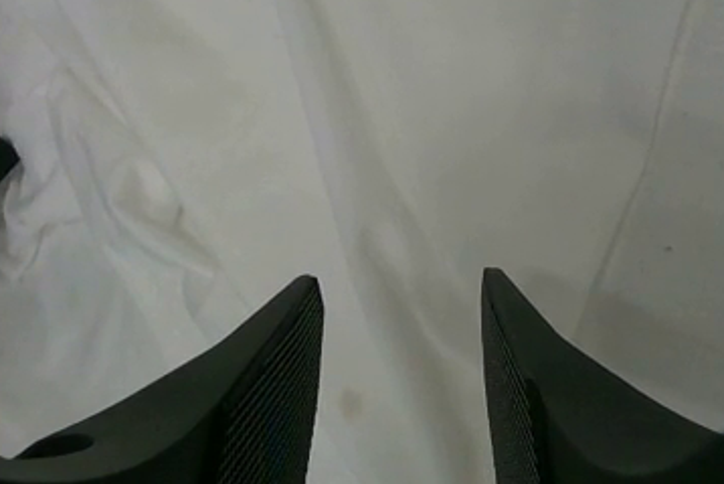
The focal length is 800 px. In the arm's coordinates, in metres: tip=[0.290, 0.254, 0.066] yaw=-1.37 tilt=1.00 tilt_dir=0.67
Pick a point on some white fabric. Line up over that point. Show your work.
White fabric: pixel (640, 3)
Where the gripper would land: (519, 264)
Offset right in the image ≈ 0.030 m
Offset up in the image ≈ 0.057 m
Image right, in the arm's axes = (cos(yaw), sin(yaw)) = (cos(-1.37), sin(-1.37)) = (0.199, -0.980)
Image up, in the arm's axes = (-sin(yaw), cos(yaw)) = (0.980, 0.199)
Move = offset right × image right + offset up × image up = 0.030 × (0.199, -0.980) + 0.057 × (0.980, 0.199) = (0.062, -0.018) m
New position = tip + move = (0.290, 0.254) + (0.062, -0.018) = (0.352, 0.236) m
Distance to move = √(0.062² + (-0.018)²) = 0.065 m
Lined up before the move (within 0.02 m)? 0.065 ≥ 0.02, so no
